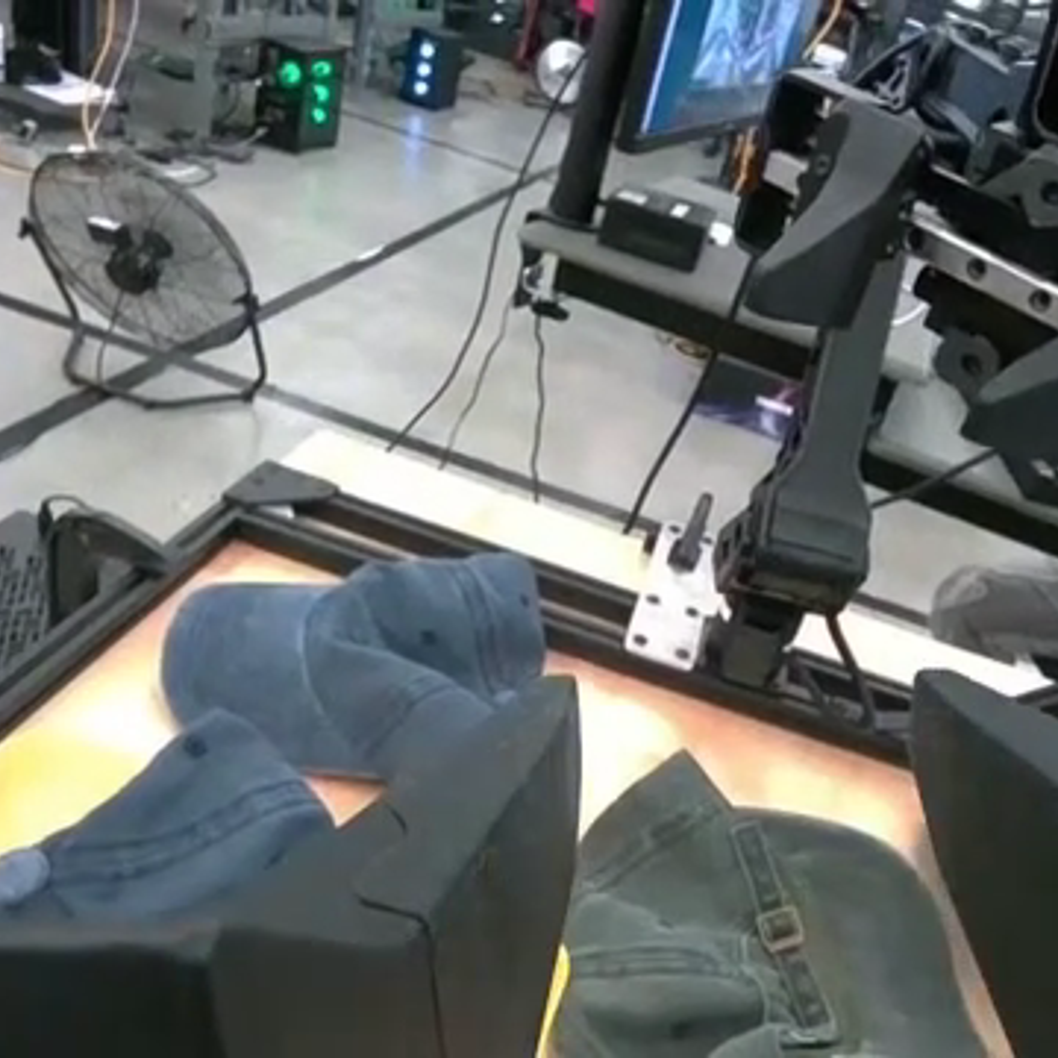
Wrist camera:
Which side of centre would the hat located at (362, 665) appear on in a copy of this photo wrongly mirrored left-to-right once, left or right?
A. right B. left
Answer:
A.
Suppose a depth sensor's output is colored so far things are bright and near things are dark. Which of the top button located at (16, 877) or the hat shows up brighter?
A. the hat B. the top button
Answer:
A.
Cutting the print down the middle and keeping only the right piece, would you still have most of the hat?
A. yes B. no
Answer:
B.
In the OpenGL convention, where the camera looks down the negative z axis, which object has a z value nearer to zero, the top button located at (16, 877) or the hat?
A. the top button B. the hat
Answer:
A.
